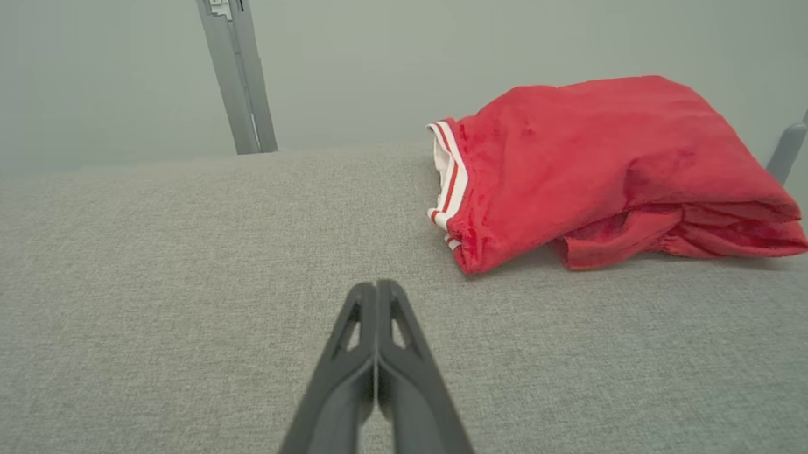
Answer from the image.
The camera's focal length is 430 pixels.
### Can the hand, opened 6 in, get around the garment located at <607, 169>?
a) No b) Yes
a

### If I'm looking through this camera, how far away is the garment located at <607, 169>?
a) 9.5 in b) 5.9 in
a

